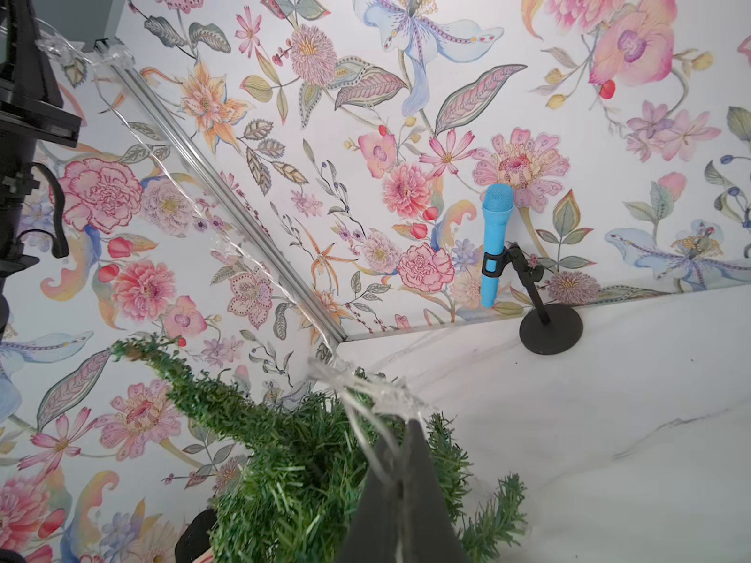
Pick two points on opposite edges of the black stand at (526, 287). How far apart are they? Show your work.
Actual size ≈ 20.1 cm
Edges: (505, 249), (563, 351)
Apparent size = √((563 - 505)² + (351 - 249)²) = 117 px
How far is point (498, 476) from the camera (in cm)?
46.7
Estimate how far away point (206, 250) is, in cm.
83.6
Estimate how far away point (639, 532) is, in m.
0.345
